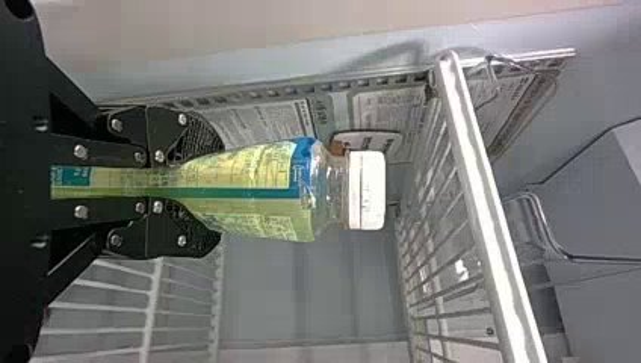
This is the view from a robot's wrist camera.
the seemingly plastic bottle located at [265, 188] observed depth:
0.15 m
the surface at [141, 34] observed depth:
0.20 m
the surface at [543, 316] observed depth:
0.43 m
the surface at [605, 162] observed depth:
0.34 m
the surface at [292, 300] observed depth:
0.49 m
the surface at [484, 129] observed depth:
0.32 m
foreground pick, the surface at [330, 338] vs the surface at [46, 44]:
the surface at [46, 44]
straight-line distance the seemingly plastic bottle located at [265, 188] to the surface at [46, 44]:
0.19 m
